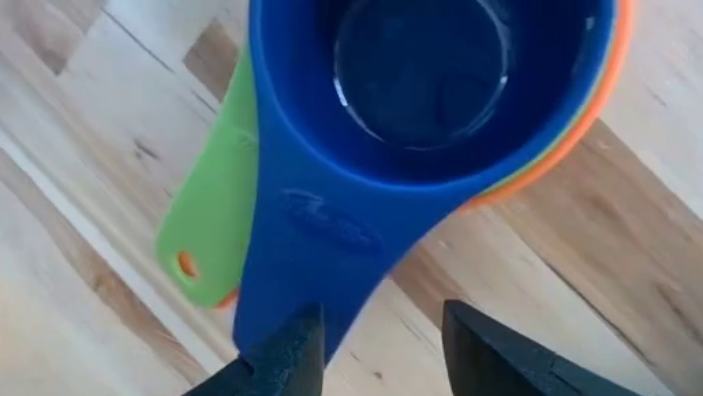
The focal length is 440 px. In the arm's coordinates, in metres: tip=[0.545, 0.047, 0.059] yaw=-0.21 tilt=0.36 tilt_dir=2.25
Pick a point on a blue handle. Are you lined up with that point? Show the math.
Blue handle: pixel (305, 249)
Going straight down, the gripper lands at: (420, 273)
Gap right in the image ≈ -0.022 m
Gap up in the image ≈ 0.017 m
Image right, in the arm's axes = (cos(yaw), sin(yaw)) = (cos(-0.21), sin(-0.21)) = (0.978, -0.208)
Image up, in the arm's axes = (-sin(yaw), cos(yaw)) = (0.208, 0.978)
Move = gap right * image right + gap up * image up = -0.022 * (0.978, -0.208) + 0.017 * (0.208, 0.978) = (-0.018, 0.021) m
Target = tip + move = (0.545, 0.047) + (-0.018, 0.021) = (0.527, 0.068) m
Length of the move = sqrt((-0.018)^2 + 0.021^2) = 0.028 m
Lined up (within 0.02 m)? 0.028 >= 0.02, so no
